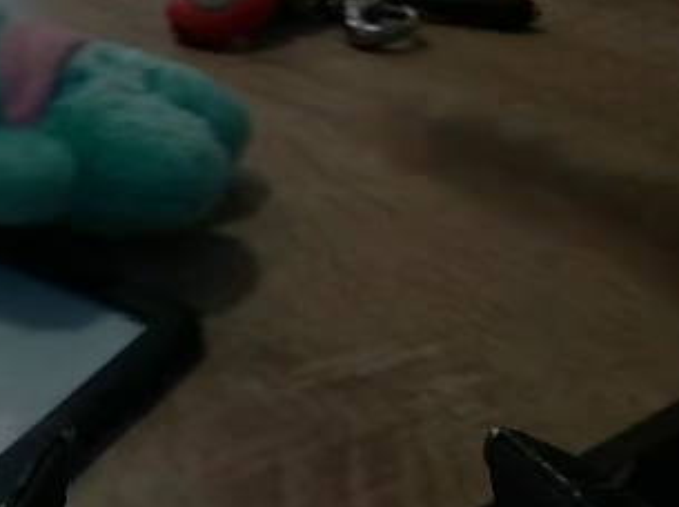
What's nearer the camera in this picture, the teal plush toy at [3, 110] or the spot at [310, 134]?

The teal plush toy at [3, 110], I think.

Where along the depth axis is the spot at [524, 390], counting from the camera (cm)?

Depth: 16.1 cm.

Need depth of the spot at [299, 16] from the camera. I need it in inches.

It's about 13.8 in away.

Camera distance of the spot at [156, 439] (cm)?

It's 14.4 cm away.

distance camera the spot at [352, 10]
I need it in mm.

341 mm or so.

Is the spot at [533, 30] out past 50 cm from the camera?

no

